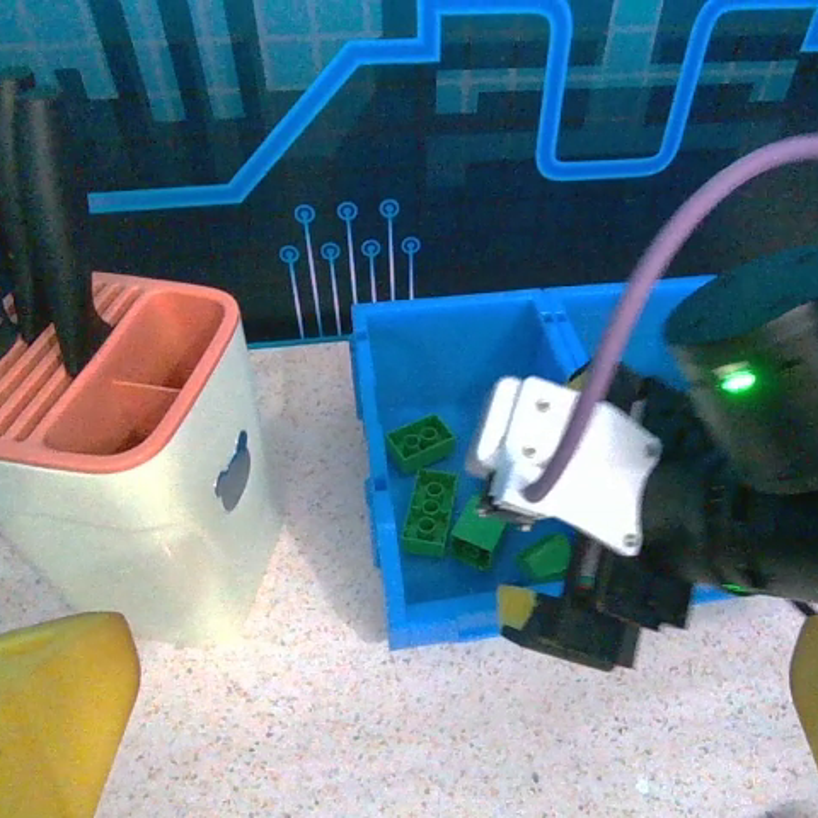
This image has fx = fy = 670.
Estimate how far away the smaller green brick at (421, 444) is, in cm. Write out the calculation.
Actual span ≈ 3.9 cm
Edges: (412, 422), (430, 464)
Span in the image = √((430 - 412)² + (464 - 422)²) = 46 px
Distance = focal length × actual span / span in the image = 670 × 3.9 / 46 = 56.8 cm
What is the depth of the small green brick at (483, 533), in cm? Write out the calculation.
Actual span ≈ 3.3 cm
Edges: (455, 523), (500, 539)
Span in the image = √((500 - 455)² + (539 - 523)²) = 48 px
Distance = focal length × actual span / span in the image = 670 × 3.3 / 48 = 46.1 cm
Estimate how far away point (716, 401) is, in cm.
20.5
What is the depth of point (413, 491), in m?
0.50
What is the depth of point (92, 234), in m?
0.56
